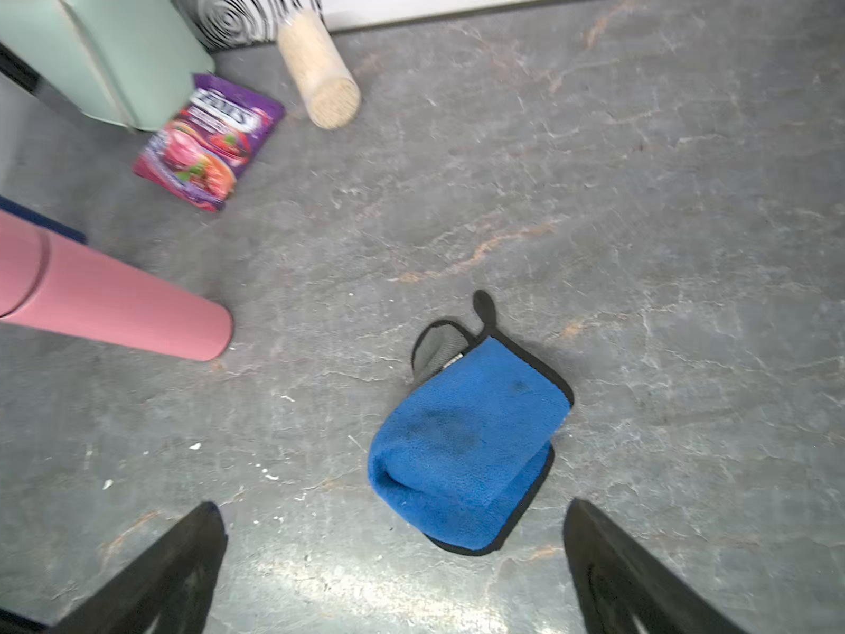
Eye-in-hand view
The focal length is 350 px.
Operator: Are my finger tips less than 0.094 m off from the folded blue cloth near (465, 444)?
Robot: no
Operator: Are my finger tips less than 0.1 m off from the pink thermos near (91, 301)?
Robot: no
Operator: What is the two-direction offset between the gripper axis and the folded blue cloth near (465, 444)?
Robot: right: 0.055 m, down: 0.132 m
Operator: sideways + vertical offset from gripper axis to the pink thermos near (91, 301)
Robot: left: 0.232 m, down: 0.023 m
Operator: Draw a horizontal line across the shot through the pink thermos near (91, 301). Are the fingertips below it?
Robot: yes
